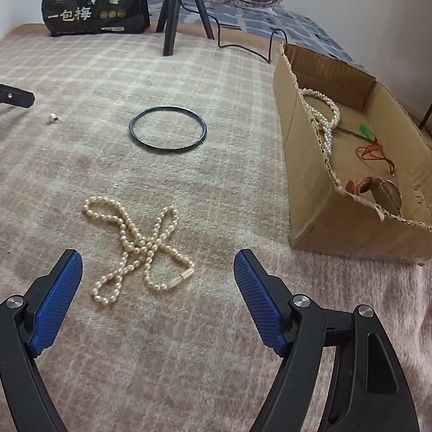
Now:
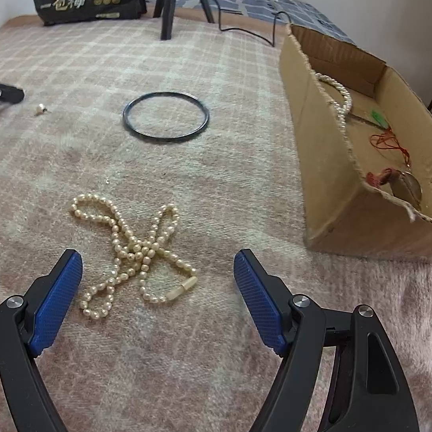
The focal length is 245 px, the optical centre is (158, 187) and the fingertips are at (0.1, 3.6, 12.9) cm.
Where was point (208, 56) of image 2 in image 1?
[207, 73]
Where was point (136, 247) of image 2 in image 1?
[141, 242]
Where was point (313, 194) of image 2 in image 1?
[296, 199]
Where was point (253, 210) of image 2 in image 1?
[243, 213]
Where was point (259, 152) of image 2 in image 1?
[250, 163]
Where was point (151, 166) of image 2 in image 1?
[154, 173]
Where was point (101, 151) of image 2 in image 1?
[109, 159]
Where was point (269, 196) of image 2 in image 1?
[258, 201]
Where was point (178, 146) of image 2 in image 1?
[178, 156]
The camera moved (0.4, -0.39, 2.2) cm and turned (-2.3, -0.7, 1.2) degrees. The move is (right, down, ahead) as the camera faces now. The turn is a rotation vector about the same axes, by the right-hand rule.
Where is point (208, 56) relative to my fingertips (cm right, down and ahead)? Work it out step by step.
In image 1: (207, 73)
Lens distortion: too large to triangulate
Depth ≈ 26.6 cm
Right of the camera ≈ 6.2 cm
Down from the camera ≈ -16.1 cm
From the fingertips = (right, down, depth) − fingertips = (6.2, -16.1, 26.6) − (0.1, 3.6, 12.9) = (6.1, -19.7, 13.7) cm
Would the fingertips close on that exact spot? no
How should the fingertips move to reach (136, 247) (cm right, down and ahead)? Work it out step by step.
In image 1: (141, 242)
Lens distortion: small
With the camera's turn undone = (141, 242) rotated by (2.3, 0.7, -1.2) degrees = (145, 232)
Shift in y = 232 − 247 = -15 px
Pixels from centre = 232 − 187 = 45 px
Depth = (focal length × move down − pixels from centre × move ahead) ÷ shift = (245 × (-0.39) − 45 × 2.2) ÷ (-15) = (-95.55 − 99) ÷ (-15) = -194.55 ÷ (-15) = 13.0 cm
Right of the camera = (x − centre x) × depth ÷ focal length = (136 − 158) × 13.0 ÷ 245 = -1.2 cm
Down from the camera = (y − centre y) × depth ÷ focal length = (247 − 187) × 13.0 ÷ 245 = 3.2 cm
From the fingertips = (right, down, depth) − fingertips = (-1.2, 3.2, 13.0) − (0.1, 3.6, 12.9) = (-1.3, -0.4, 0.1) cm
Would the fingertips close on that exact spot? yes
